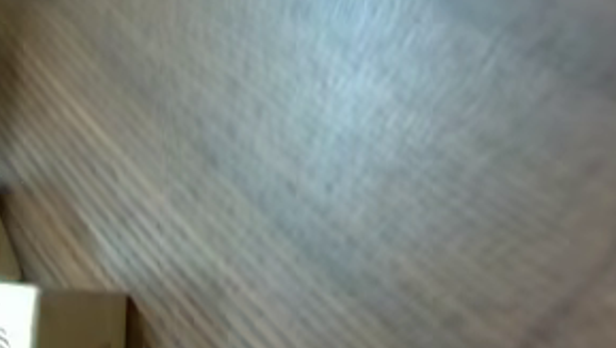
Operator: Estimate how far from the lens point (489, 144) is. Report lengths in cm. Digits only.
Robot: 12.7
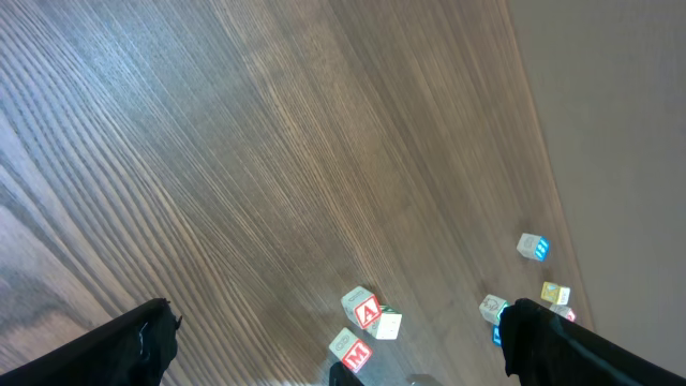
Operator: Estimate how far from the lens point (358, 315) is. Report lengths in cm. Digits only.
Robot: 37.3
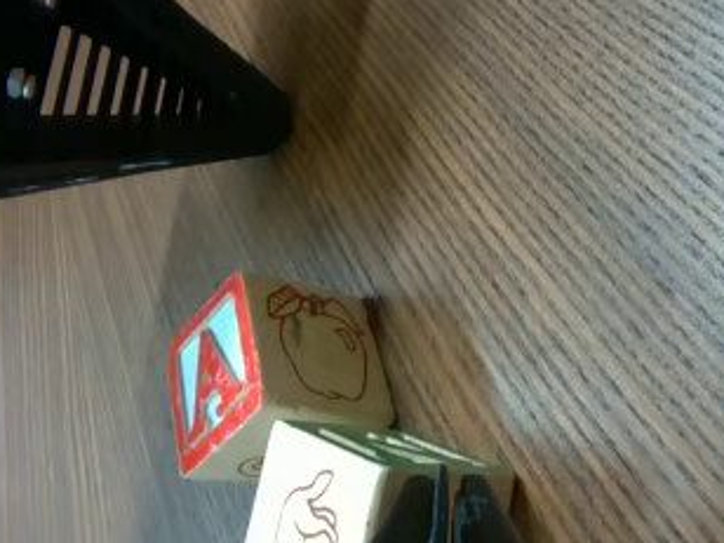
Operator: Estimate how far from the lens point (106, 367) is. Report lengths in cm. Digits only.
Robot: 26.3
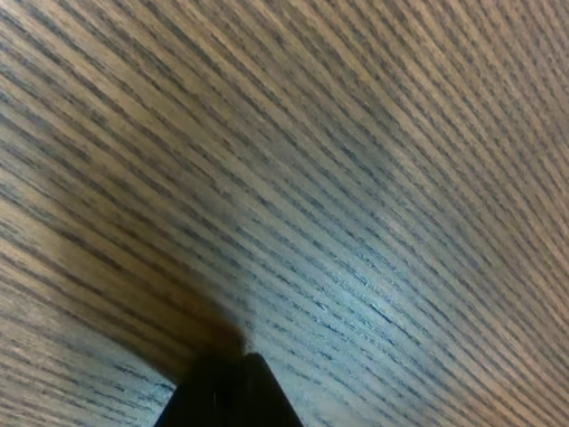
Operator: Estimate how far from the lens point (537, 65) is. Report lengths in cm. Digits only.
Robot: 9.4
